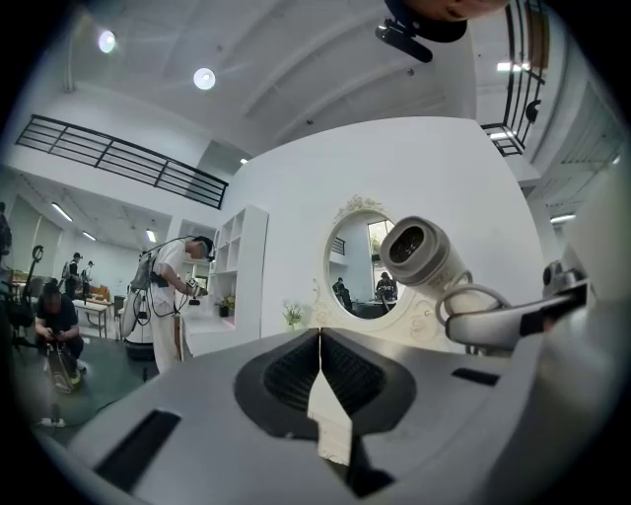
| distance camera to point (314, 169) (mm) | 1163 |
| small plant position in the image | (293, 314) |
| hair dryer pixel | (424, 258) |
